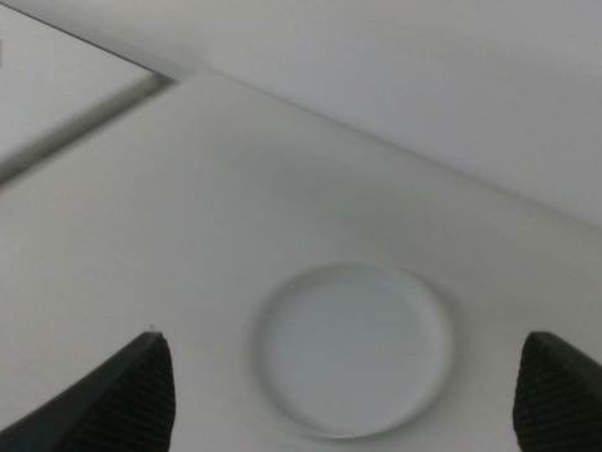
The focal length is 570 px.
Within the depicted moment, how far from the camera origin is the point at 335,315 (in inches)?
22.22

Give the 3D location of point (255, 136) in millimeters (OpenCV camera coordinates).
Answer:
(-62, -123, 777)

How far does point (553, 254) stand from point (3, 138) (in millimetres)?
723

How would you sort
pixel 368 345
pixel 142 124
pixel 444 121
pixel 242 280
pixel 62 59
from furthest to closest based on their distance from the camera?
pixel 62 59
pixel 142 124
pixel 444 121
pixel 242 280
pixel 368 345

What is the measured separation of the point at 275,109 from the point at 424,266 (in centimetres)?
34.3

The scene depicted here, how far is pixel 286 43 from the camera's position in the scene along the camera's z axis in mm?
776

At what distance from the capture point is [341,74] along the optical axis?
744mm

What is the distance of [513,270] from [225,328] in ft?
1.013

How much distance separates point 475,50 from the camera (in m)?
0.588

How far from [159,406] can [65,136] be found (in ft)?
2.597

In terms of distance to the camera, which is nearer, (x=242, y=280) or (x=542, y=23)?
(x=542, y=23)

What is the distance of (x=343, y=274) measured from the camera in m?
0.595

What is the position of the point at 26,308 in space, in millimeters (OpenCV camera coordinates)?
(-280, 84, 592)

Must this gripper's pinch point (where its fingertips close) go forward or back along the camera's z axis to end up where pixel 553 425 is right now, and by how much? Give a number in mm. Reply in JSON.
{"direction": "back", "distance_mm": 18}

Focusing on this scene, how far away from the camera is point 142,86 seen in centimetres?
90.6

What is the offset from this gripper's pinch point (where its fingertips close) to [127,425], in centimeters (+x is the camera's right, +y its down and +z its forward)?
(-3.8, 0.1, -2.4)

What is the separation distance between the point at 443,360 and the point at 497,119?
0.275 metres

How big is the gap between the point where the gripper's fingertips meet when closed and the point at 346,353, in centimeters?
42.9

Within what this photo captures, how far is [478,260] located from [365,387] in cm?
20.0

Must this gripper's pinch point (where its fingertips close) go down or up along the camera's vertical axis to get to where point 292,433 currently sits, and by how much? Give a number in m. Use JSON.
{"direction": "down", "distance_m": 0.146}

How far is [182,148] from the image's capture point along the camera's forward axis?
30.12 inches

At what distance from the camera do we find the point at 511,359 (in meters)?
0.532

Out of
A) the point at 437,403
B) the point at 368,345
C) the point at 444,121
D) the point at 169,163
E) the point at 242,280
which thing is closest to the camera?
the point at 437,403

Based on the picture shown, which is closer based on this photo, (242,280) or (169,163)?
(242,280)

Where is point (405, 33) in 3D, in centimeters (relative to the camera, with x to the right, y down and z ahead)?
(11.7, -21.5, 63.4)

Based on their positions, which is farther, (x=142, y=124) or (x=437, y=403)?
(x=142, y=124)

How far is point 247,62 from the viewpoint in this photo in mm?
850
